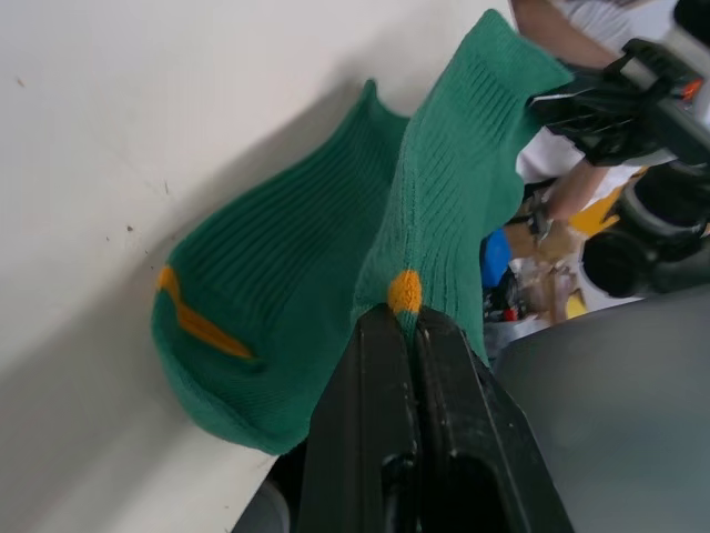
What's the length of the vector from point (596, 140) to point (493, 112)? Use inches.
3.6 in.
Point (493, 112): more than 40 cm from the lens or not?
No.
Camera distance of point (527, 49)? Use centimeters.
19.0 cm.
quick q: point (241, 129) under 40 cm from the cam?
Yes.
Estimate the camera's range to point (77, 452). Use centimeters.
11.2 cm.
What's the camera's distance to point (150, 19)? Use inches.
5.6 in.
